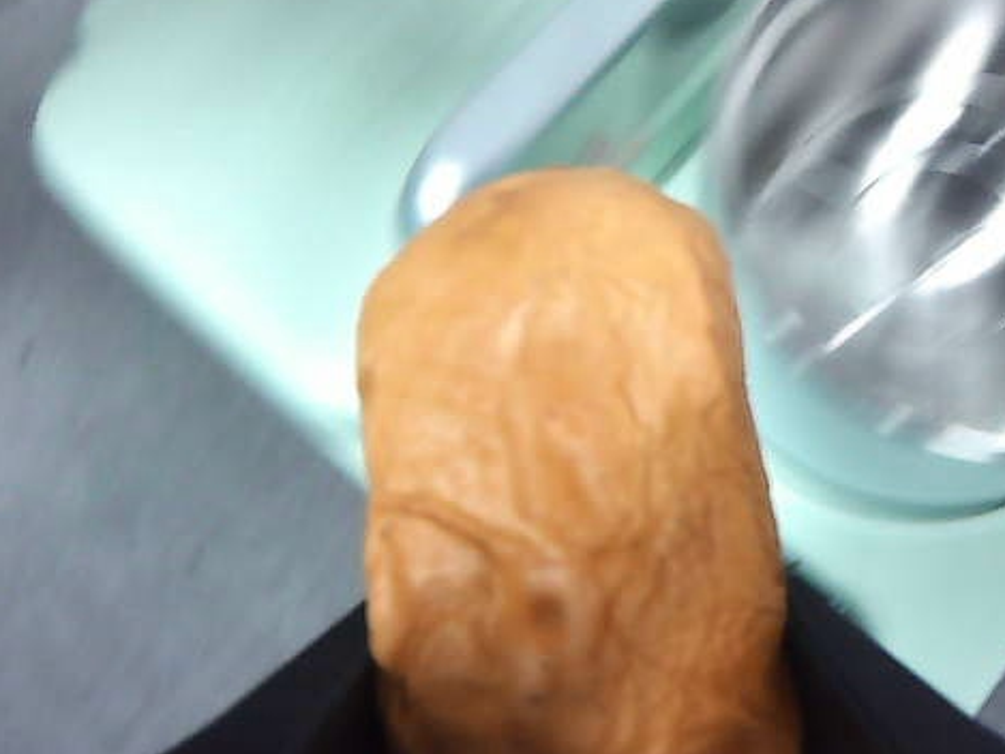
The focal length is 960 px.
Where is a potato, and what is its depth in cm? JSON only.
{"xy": [577, 549], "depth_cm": 9.4}
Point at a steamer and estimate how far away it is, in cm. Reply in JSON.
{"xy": [1001, 213], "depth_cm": 28.8}
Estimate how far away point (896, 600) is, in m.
0.294
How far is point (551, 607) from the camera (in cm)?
9.3
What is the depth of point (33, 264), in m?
0.389
